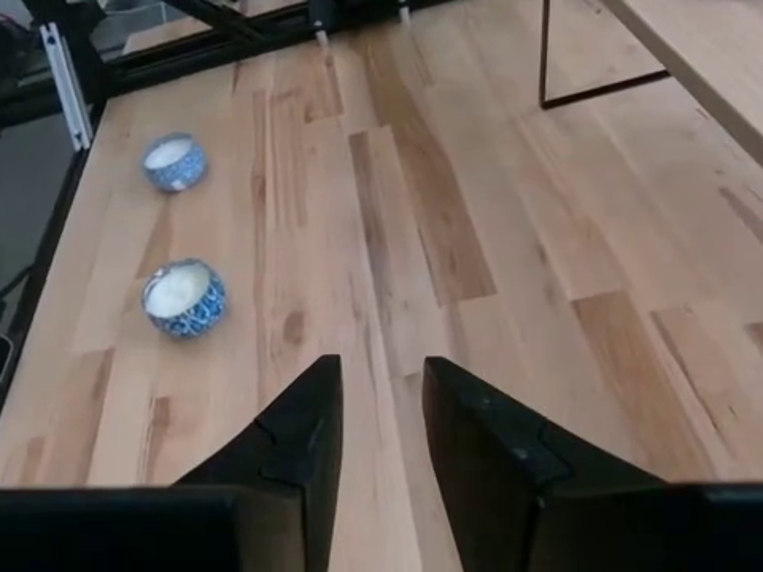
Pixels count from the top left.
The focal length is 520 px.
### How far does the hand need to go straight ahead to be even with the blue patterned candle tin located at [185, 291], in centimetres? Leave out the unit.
27.6

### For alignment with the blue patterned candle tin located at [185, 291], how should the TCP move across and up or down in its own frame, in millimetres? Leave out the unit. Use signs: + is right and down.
(-133, 88)

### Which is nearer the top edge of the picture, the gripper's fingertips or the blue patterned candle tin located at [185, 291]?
the blue patterned candle tin located at [185, 291]

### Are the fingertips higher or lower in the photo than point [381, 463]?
higher

